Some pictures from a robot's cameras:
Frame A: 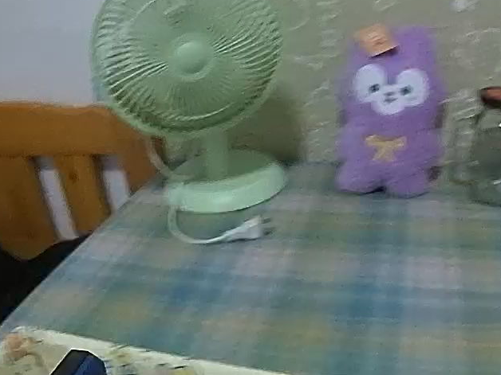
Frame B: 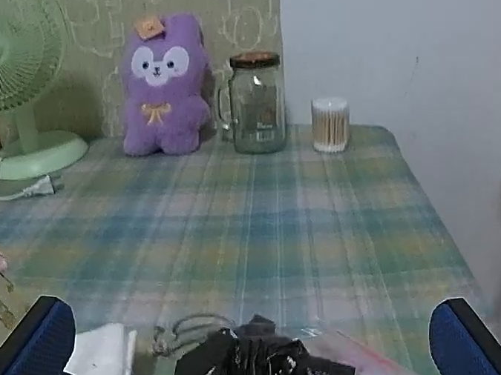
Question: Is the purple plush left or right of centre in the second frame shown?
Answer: left

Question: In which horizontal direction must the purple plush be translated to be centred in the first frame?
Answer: left

